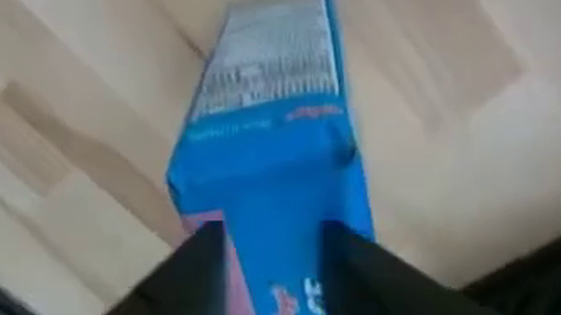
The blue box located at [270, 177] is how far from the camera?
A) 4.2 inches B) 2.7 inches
A
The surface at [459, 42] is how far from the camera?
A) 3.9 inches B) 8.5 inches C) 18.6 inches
B
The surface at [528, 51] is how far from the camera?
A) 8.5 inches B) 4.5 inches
A
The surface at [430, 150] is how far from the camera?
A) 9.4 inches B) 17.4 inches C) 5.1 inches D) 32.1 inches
A
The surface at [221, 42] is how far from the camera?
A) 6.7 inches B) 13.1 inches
A
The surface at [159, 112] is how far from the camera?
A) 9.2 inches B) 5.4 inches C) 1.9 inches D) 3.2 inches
A
